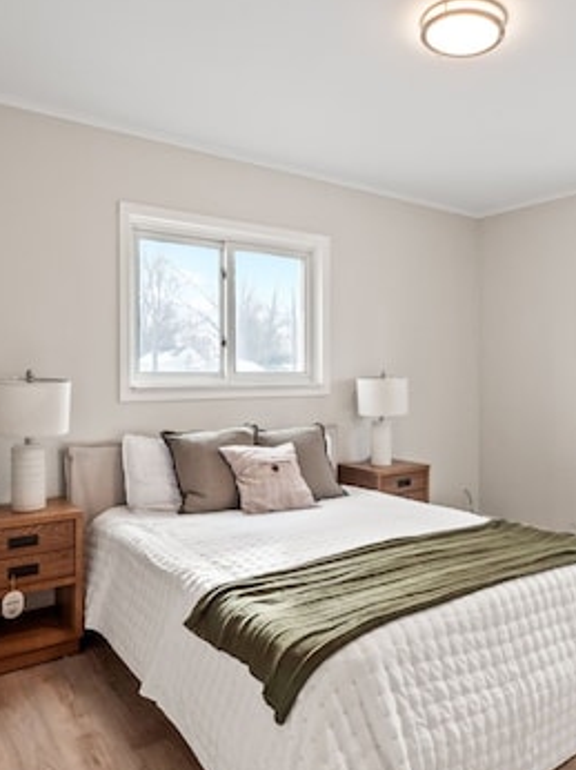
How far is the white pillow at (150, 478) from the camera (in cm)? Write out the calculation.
Endpoints: (150, 435), (150, 512)
Actual size ≈ 37.6 cm
Size in pixels = 512 - 435 = 77 px
Focal length ≈ 640 px
Depth = focal length * actual size / size in pixels = 640 * 37.6 / 77 = 312.5 cm
